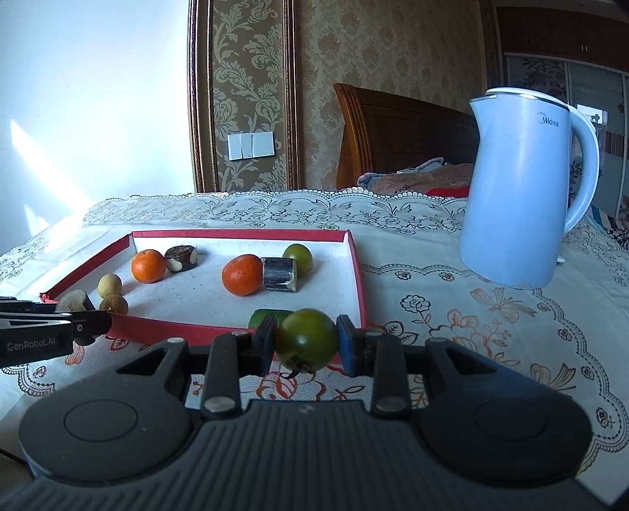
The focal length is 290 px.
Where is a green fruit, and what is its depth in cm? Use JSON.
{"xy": [306, 337], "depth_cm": 12.0}
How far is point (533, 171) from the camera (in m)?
0.241
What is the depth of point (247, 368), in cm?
9.4
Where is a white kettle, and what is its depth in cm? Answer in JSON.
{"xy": [516, 222], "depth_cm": 26.9}
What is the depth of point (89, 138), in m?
0.702
